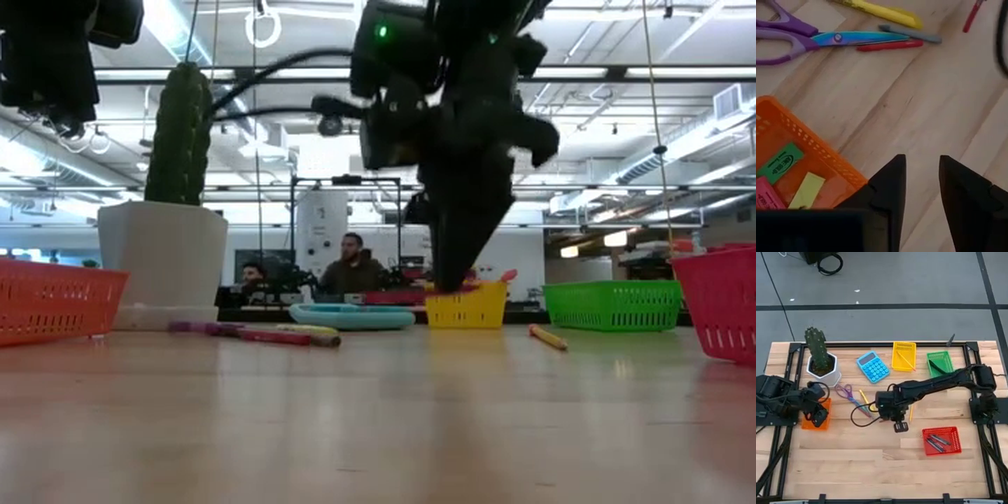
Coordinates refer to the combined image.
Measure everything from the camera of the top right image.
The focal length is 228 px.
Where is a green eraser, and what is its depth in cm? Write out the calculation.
Position in the image: (779, 164)
Edges: (772, 157), (786, 172)
Size in pixels = √((786 - 772)² + (172 - 157)²) = 21 px
Actual size ≈ 2.0 cm
Distance from the camera = focal length · actual size / size in pixels = 228 · 2.0 / 21 = 21.7 cm
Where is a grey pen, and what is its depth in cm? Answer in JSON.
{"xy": [910, 34], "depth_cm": 29.1}
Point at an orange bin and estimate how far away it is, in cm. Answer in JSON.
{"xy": [763, 126], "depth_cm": 22.1}
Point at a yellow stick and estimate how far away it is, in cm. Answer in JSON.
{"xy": [882, 12], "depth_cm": 28.0}
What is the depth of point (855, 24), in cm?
27.5
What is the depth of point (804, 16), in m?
0.255
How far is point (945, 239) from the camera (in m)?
0.304
